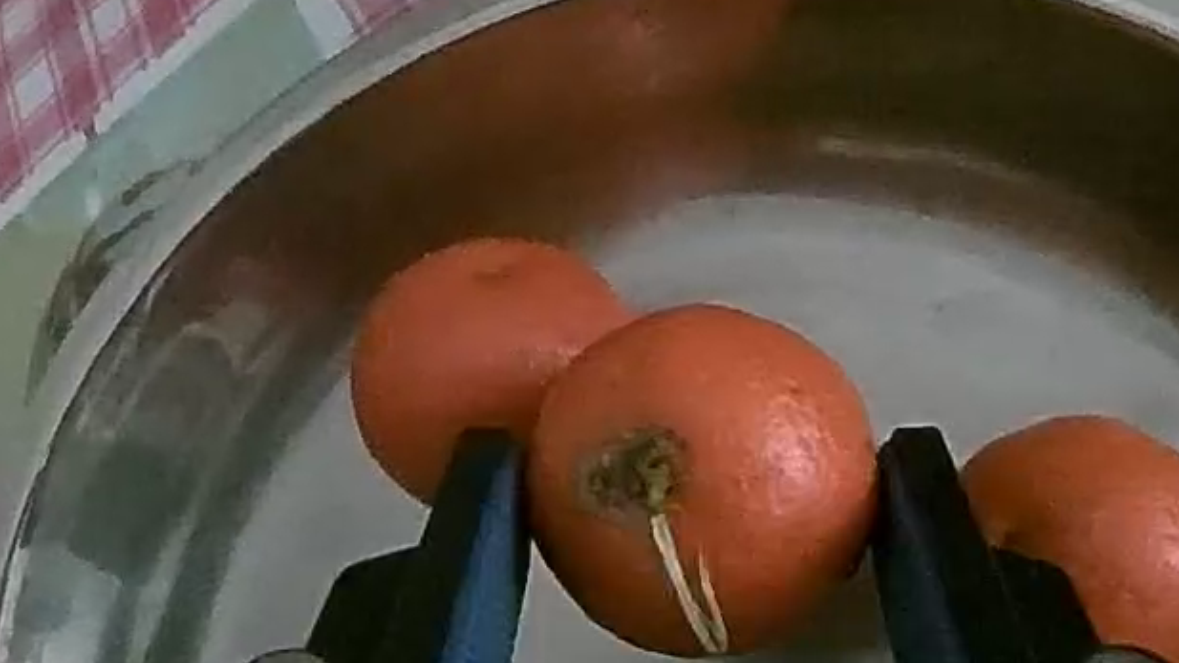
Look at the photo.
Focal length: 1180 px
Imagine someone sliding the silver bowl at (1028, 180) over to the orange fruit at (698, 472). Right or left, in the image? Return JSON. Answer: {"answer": "left"}
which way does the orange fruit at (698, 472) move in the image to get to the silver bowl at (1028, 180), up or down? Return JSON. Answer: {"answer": "up"}
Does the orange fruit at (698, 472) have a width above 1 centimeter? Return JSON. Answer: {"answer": true}
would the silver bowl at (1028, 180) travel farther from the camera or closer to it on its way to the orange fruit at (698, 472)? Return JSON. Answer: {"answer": "closer"}
